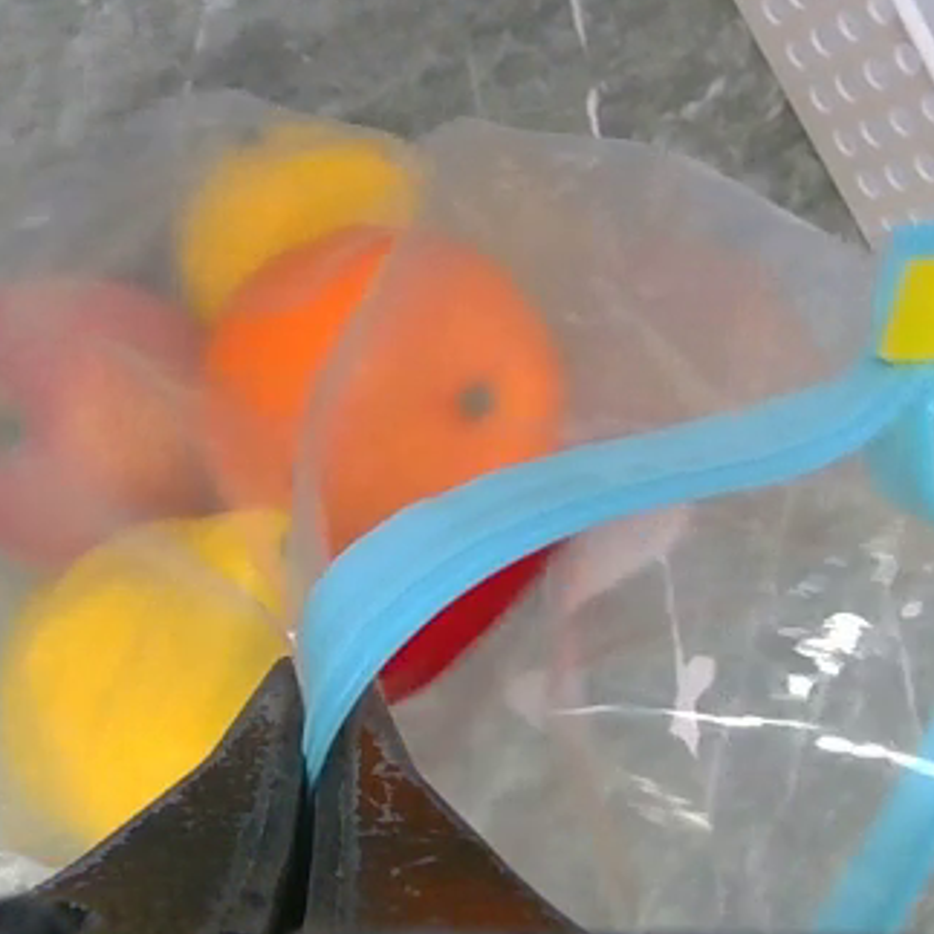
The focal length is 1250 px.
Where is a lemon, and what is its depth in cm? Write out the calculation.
Position in the image: (310, 183)
Endpoints: (181, 252), (399, 145)
Span in pixels = √((399 − 181)² + (252 − 145)²) = 243 px
Actual span ≈ 7.2 cm
Depth = focal length × actual span / span in pixels = 1250 × 7.2 / 243 = 37.0 cm
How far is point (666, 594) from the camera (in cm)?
41.2
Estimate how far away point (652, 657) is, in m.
0.413
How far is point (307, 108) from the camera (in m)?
0.367
